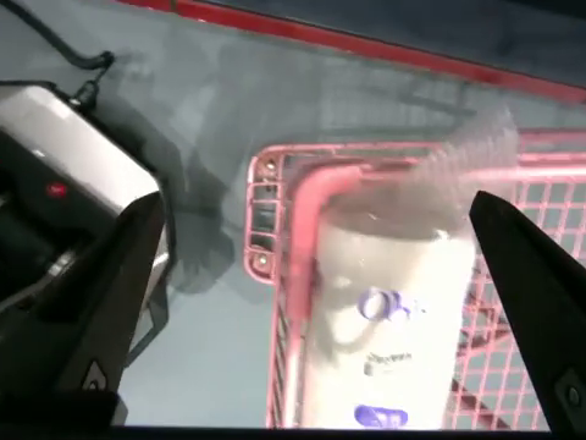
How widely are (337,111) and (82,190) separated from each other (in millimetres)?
547

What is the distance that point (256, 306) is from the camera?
1047mm

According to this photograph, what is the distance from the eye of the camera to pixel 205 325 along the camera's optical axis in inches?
41.60

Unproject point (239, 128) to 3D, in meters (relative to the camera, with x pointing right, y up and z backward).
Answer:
(-0.119, 0.202, -0.888)

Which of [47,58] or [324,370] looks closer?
[324,370]

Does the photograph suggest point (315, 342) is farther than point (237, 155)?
No

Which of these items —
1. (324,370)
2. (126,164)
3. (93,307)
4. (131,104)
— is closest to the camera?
(93,307)

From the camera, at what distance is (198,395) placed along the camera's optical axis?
3.665 feet

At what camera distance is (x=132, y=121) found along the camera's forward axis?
2.809ft

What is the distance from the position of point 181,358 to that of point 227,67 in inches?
30.11

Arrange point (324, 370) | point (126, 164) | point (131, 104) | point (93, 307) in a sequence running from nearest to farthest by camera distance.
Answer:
point (93, 307) < point (324, 370) < point (126, 164) < point (131, 104)

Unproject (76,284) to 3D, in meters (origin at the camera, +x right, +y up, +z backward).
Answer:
(-0.050, -0.015, -0.091)

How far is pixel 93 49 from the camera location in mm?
804

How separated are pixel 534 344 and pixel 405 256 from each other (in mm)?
87

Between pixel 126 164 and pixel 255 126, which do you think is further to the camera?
pixel 255 126

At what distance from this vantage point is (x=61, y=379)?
0.070m

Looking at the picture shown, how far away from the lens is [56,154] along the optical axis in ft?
2.075

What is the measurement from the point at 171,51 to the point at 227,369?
0.827 meters

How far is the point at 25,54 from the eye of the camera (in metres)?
0.794

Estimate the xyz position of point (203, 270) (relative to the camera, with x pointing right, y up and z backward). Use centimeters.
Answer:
(-22.7, -12.9, -99.9)

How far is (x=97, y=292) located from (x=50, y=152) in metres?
0.656

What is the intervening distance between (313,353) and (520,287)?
137 mm

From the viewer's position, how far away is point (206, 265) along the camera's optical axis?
39.15 inches
